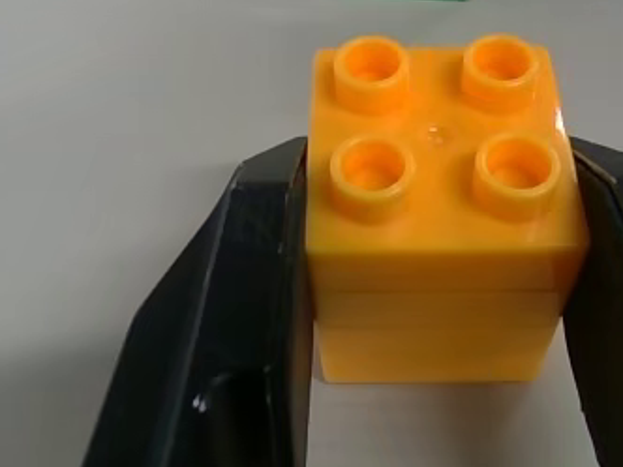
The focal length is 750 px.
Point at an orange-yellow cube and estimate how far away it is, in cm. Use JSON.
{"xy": [441, 205], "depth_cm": 8.1}
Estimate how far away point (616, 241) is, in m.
0.074
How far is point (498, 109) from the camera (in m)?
0.089
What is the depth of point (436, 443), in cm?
8.7
